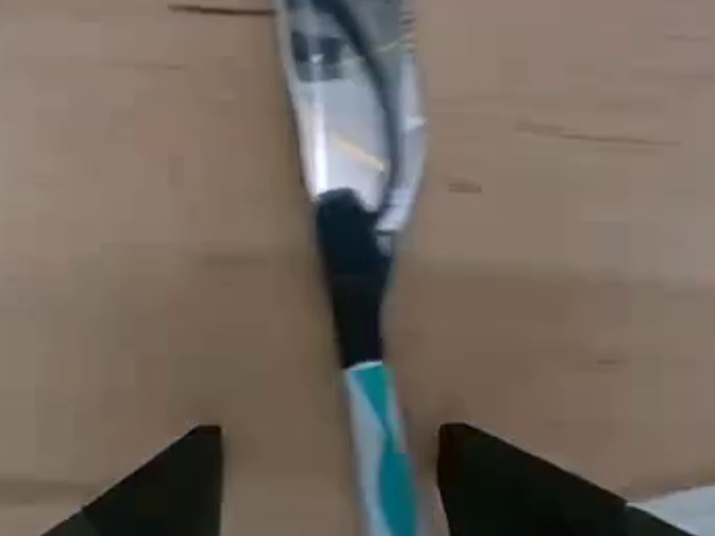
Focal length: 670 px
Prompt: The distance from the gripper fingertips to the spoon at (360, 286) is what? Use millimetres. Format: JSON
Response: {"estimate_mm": 28}

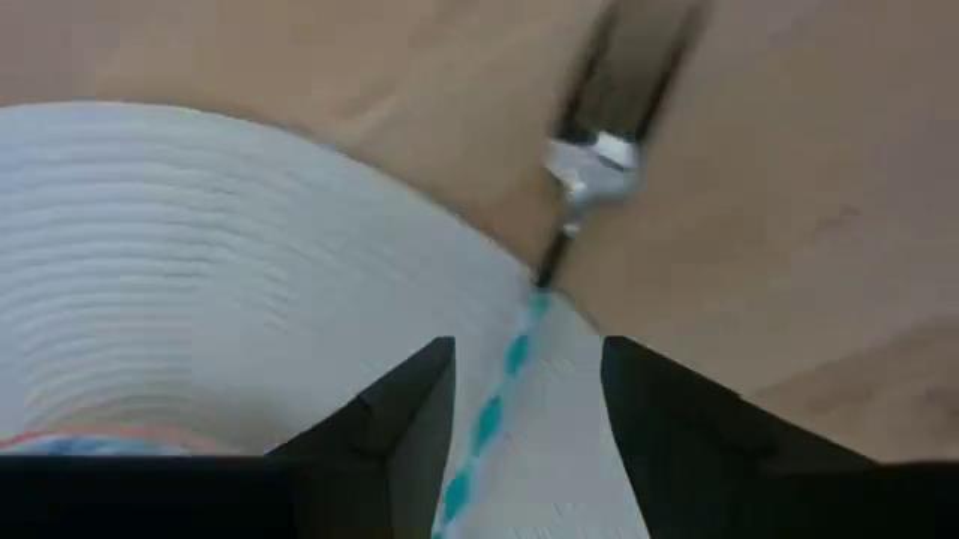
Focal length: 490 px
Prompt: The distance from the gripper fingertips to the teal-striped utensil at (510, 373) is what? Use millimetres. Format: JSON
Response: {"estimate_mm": 38}

